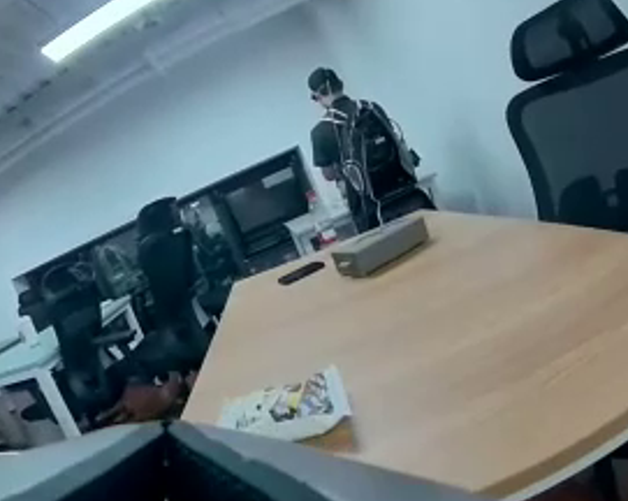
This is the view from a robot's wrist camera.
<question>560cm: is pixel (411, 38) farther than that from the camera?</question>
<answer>no</answer>
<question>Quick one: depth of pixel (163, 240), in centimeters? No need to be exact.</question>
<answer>151cm</answer>
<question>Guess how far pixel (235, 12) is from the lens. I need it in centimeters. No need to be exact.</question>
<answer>242cm</answer>
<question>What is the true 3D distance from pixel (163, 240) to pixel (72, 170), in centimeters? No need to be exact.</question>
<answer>234cm</answer>
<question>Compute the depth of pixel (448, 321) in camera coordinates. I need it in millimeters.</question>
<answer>566mm</answer>
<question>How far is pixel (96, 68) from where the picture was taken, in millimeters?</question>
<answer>2379mm</answer>
